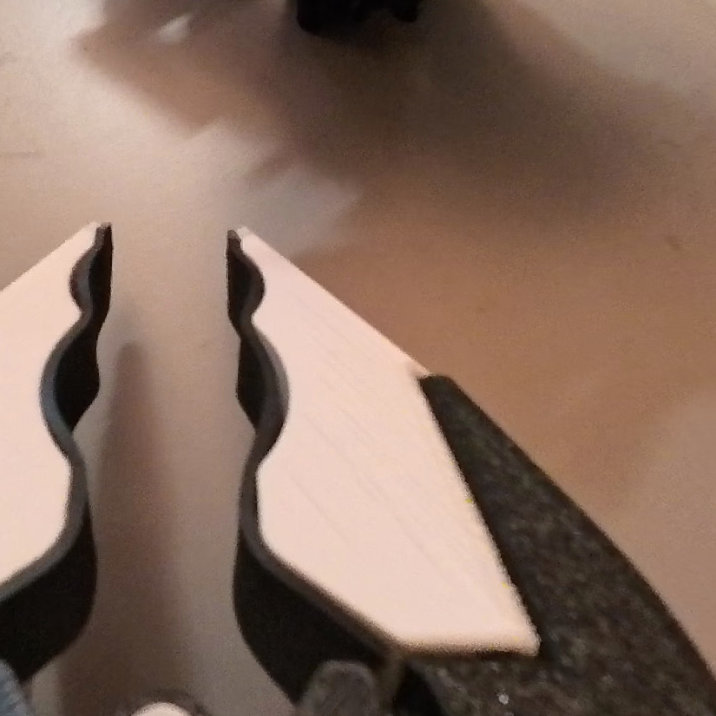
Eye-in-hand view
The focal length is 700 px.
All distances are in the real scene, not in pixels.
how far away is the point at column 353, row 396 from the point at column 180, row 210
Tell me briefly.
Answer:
About 4 in apart.
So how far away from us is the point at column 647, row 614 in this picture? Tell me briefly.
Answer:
3 in from the camera.
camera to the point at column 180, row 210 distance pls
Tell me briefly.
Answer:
Approximately 7 in.
